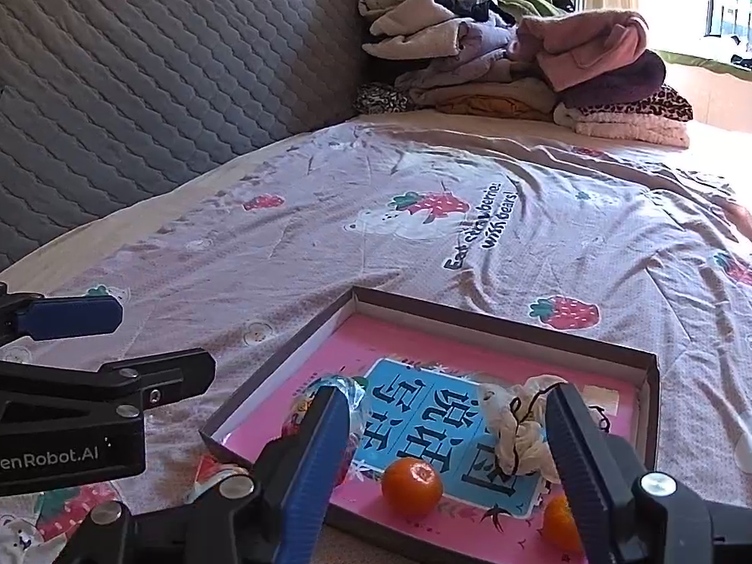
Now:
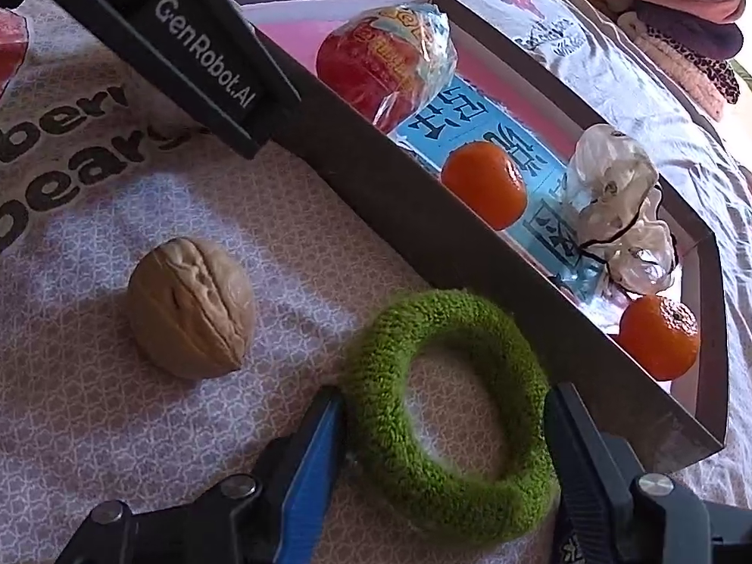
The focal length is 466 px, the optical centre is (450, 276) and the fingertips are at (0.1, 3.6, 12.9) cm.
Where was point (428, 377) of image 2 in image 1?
out of view
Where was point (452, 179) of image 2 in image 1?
[387, 496]
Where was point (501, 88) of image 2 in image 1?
[435, 347]
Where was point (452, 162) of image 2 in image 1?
[385, 484]
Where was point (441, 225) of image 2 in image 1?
[386, 535]
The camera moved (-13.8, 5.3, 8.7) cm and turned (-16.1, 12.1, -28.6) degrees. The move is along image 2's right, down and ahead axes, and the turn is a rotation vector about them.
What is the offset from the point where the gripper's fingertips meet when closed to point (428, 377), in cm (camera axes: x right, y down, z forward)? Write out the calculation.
In image 1: out of view, so can't triangulate
Depth by eye ≈ 14.3 cm
Right of the camera = (x − centre x) × depth ÷ focal length = (428 − 450) × 14.3 ÷ 466 = -0.7 cm
Down from the camera = (y − centre y) × depth ÷ focal length = (377 − 276) × 14.3 ÷ 466 = 3.1 cm
Offset = (right, down, depth) − fingertips = (-0.7, 3.1, 14.3) − (0.1, 3.6, 12.9) = (-0.8, -0.5, 1.4) cm
Would closing now pinch that exact spot? maybe
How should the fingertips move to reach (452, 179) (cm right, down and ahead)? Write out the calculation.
In image 1: (387, 496)
Lens distortion: too large to triangulate
Depth by eye ≈ 18.4 cm
Right of the camera = (x − centre x) × depth ÷ focal length = (452 − 450) × 18.4 ÷ 466 = 0.1 cm
Down from the camera = (y − centre y) × depth ÷ focal length = (179 − 276) × 18.4 ÷ 466 = -3.8 cm
Offset = (right, down, depth) − fingertips = (0.1, -3.8, 18.4) − (0.1, 3.6, 12.9) = (0.0, -7.4, 5.5) cm
Would closing now pinch that exact spot? no
